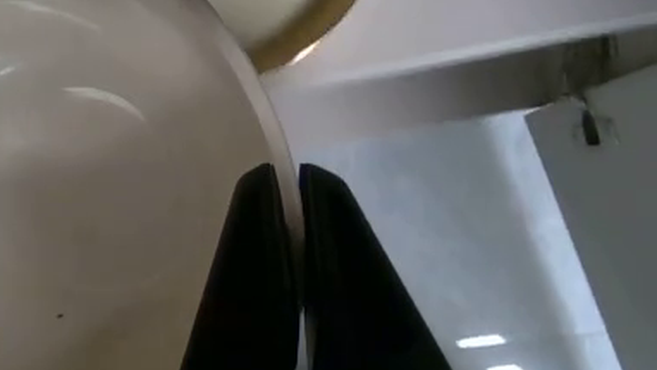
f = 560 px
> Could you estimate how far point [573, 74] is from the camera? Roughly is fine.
about 17 in
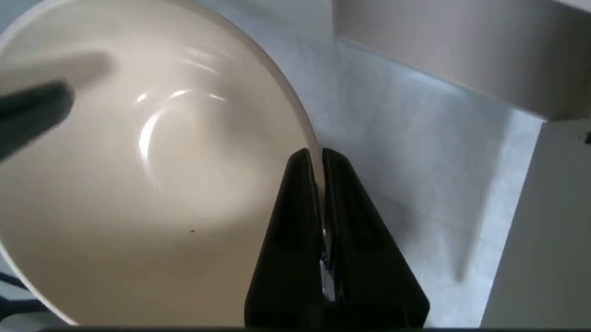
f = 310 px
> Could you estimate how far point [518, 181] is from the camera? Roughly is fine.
about 25 in
